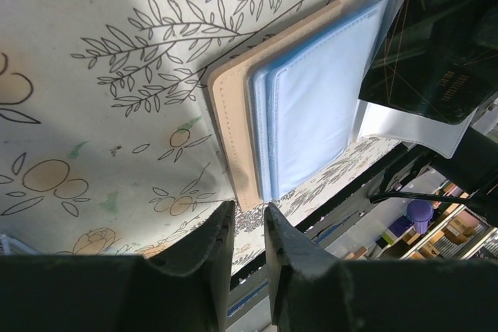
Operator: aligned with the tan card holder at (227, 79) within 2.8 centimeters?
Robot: No
